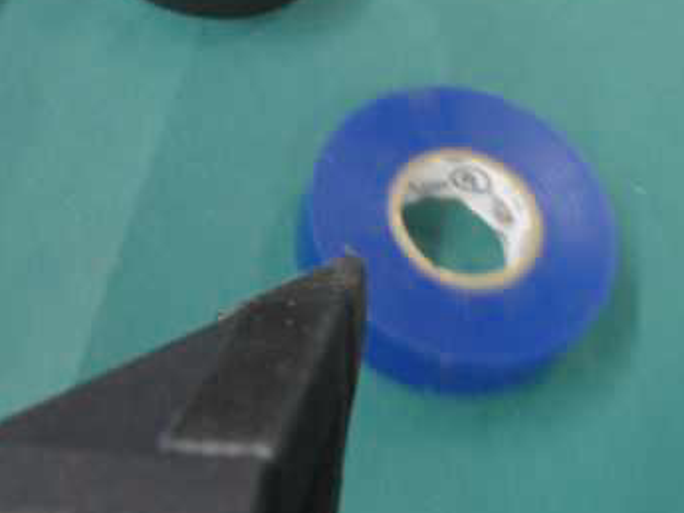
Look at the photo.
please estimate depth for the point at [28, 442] 9.2 centimetres.
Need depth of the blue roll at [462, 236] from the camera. 32.4 centimetres.
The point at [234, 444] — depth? 9.3 centimetres.
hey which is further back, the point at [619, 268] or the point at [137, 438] The point at [619, 268].
